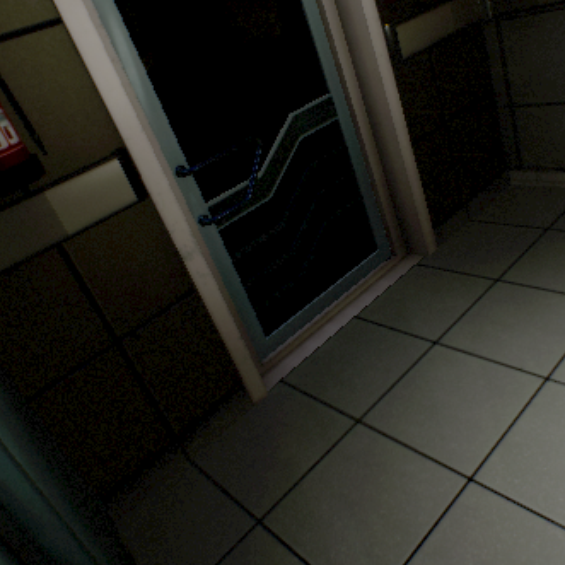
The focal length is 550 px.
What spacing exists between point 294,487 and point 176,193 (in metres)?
1.17

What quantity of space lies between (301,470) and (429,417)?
19.6 inches

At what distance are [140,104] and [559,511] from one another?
191 centimetres

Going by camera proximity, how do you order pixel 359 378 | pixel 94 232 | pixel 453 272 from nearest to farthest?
pixel 94 232, pixel 359 378, pixel 453 272

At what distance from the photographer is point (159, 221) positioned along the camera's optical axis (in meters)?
2.01

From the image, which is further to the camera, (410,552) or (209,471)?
(209,471)

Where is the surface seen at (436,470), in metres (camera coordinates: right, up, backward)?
(0.51, -0.61, -1.78)

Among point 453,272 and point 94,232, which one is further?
point 453,272

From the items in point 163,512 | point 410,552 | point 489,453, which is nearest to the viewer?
point 410,552

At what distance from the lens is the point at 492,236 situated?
2865 mm

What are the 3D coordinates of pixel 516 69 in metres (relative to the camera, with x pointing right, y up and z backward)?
(1.32, 1.20, -2.89)

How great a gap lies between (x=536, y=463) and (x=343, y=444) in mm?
667

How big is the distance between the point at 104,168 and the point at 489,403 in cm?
154

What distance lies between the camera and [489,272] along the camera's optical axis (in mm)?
2596

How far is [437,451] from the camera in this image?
1.83 m

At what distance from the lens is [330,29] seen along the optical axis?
96.1 inches

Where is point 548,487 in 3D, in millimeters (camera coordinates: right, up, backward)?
(789, -598, -1574)

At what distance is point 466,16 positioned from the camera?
2.73 m

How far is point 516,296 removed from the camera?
236 centimetres

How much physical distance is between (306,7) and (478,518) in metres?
2.12

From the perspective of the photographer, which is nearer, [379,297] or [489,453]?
[489,453]

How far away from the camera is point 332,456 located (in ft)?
6.54

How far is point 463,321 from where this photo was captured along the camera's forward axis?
2.35 meters
